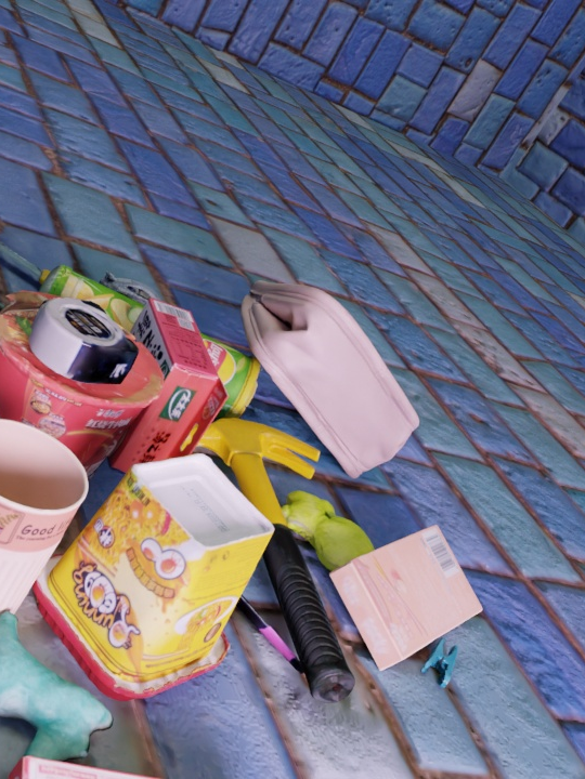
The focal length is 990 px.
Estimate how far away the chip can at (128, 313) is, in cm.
94.3
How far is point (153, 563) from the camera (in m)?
0.576
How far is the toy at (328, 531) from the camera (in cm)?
86.0
